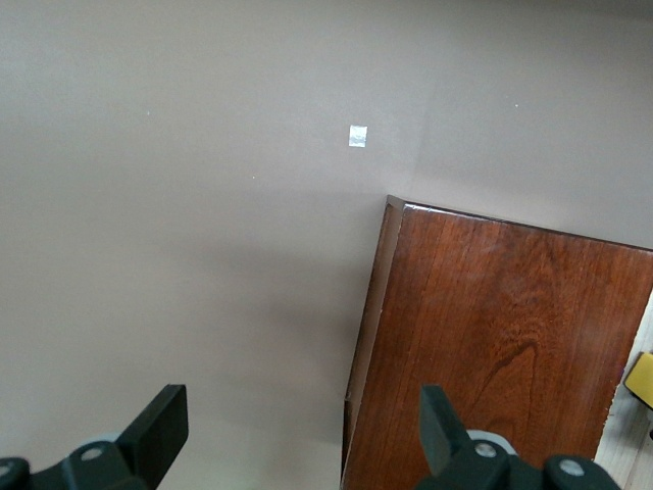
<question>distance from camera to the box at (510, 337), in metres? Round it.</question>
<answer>0.40 m</answer>
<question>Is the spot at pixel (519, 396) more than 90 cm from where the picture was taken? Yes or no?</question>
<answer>No</answer>
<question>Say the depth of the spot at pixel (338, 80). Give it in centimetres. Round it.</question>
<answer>56 cm</answer>
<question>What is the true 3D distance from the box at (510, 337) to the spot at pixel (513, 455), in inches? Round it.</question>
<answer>12 in</answer>
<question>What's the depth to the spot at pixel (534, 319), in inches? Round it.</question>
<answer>16 in</answer>
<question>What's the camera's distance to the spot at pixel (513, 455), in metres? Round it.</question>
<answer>0.11 m</answer>
